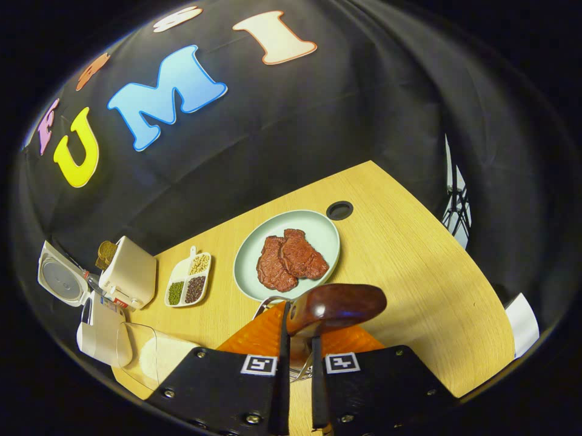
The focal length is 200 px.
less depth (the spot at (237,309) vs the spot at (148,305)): the spot at (237,309)
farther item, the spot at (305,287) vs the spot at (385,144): the spot at (385,144)
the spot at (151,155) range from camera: 467 mm
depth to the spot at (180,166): 512 mm
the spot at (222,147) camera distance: 502 mm
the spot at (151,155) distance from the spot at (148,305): 515 mm
